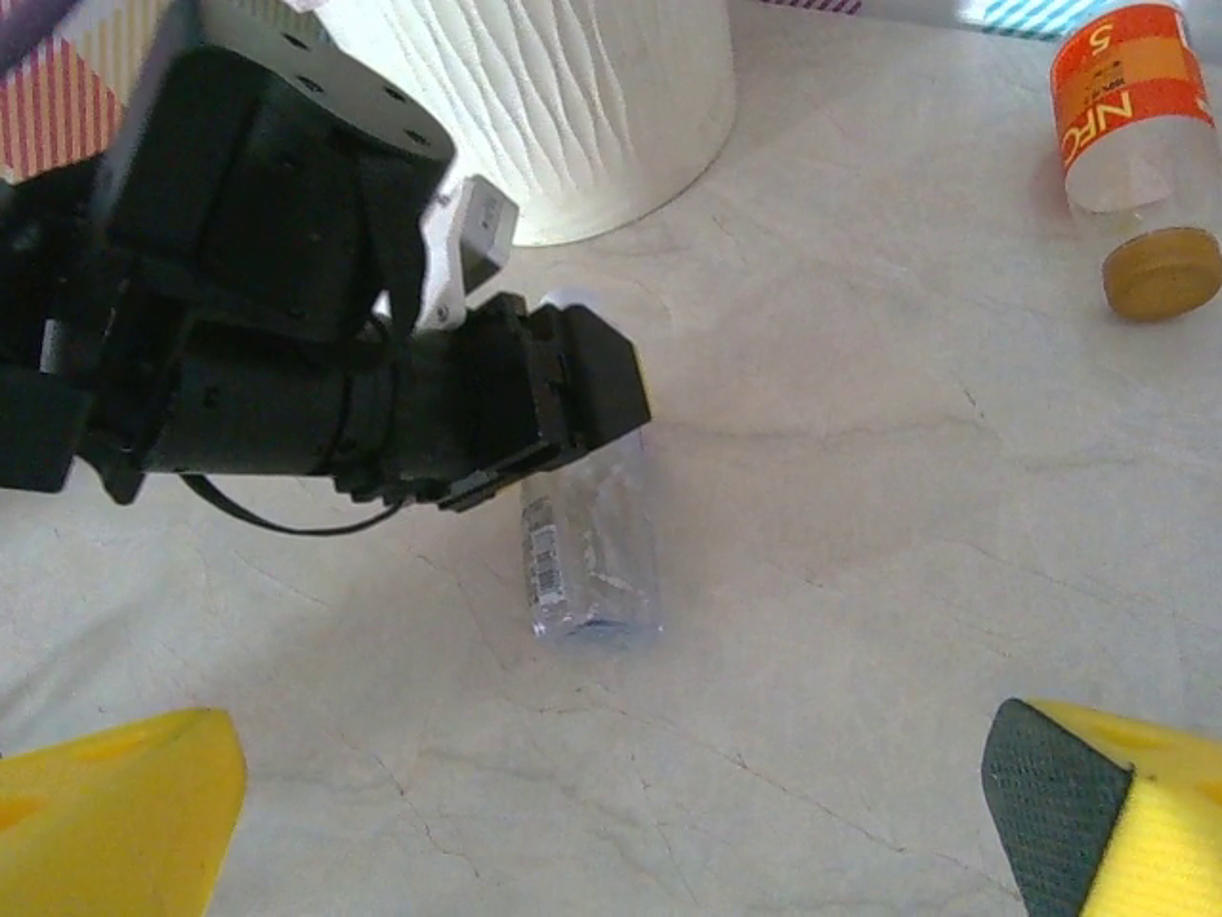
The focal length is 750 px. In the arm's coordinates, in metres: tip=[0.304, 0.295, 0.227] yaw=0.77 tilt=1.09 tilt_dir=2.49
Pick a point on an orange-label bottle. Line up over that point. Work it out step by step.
Orange-label bottle: at (1127, 67)
Going straight down, the gripper lands at: (779, 900)
Error right in the image ≈ 0.206 m
Error up in the image ≈ 0.316 m
Image right, in the arm's axes = (cos(yaw), sin(yaw)) = (cos(0.77), sin(0.77)) = (0.718, 0.696)
Image up, in the arm's axes = (-sin(yaw), cos(yaw)) = (-0.696, 0.718)
Move = error right * image right + error up * image up = 0.206 * (0.718, 0.696) + 0.316 * (-0.696, 0.718) = (-0.072, 0.370) m
Target = tip + move = (0.304, 0.295) + (-0.072, 0.370) = (0.232, 0.665) m
Distance to move = sqrt((-0.072)^2 + 0.370^2) = 0.377 m
Lined up before the move (within 0.02 m)? 0.377 >= 0.02, so no
